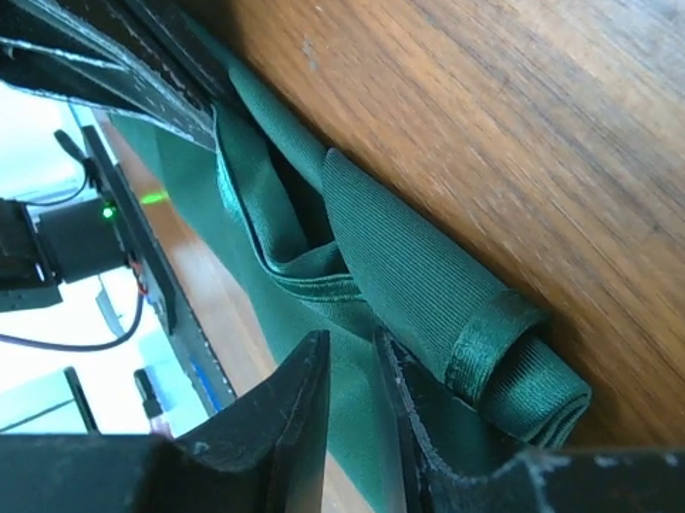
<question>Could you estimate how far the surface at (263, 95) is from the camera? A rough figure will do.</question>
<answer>16 centimeters</answer>
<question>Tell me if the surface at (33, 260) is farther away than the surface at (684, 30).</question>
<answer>Yep</answer>
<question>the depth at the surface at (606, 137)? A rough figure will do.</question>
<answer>8 centimeters</answer>
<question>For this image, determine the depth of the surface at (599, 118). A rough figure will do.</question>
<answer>8 centimeters</answer>
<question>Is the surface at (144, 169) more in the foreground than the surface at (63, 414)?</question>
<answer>Yep</answer>
